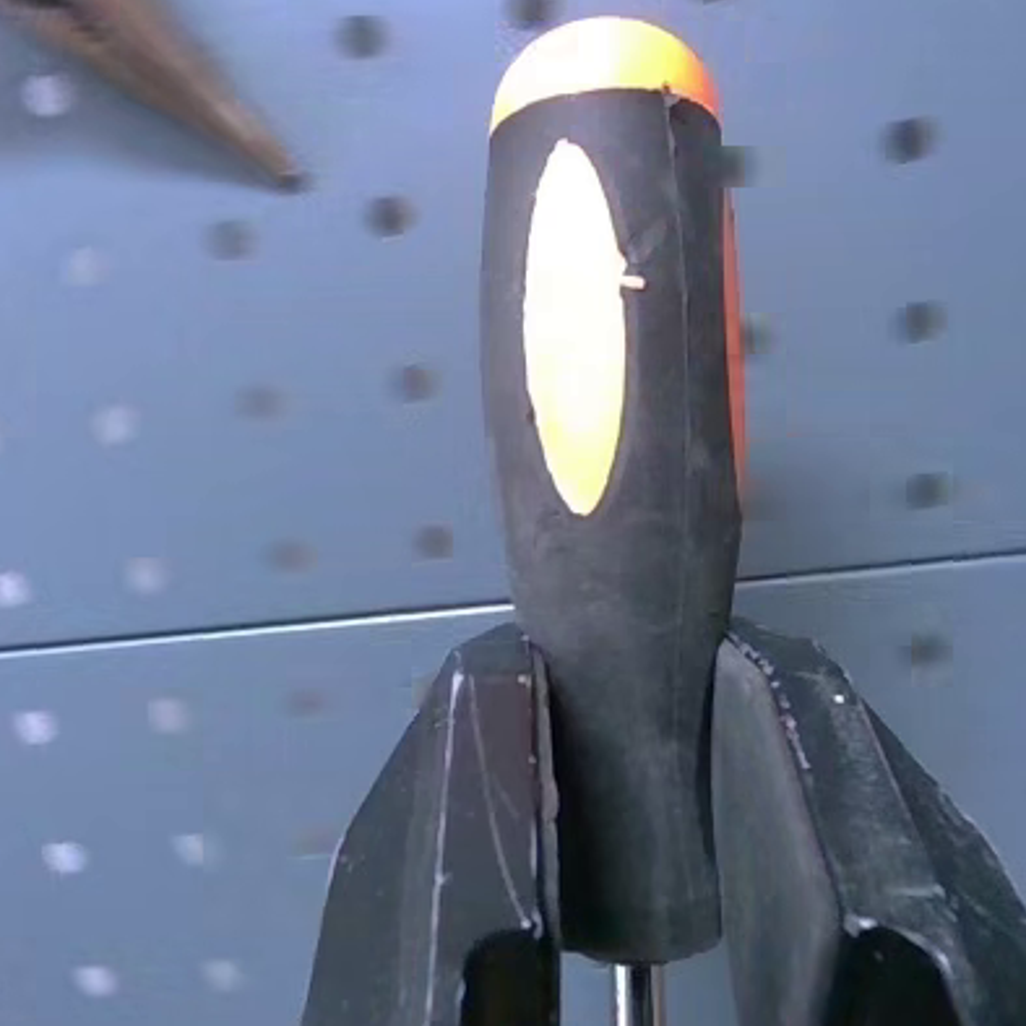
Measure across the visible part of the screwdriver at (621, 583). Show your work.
Actual span ≈ 1.9 cm
Edges: (513, 589), (731, 578)
Apparent span = √((731 - 513)² + (589 - 578)²) = 218 px
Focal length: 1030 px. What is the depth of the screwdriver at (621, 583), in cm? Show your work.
Depth = focal length · actual span / apparent span = 1030 · 1.9 / 218 = 9.0 cm
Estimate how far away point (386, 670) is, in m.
0.174
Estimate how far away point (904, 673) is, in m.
0.172
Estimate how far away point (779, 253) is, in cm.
15.7
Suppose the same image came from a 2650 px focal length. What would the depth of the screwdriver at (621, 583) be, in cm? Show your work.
Depth = focal length · actual span / apparent span = 2650 · 1.9 / 218 = 23.1 cm
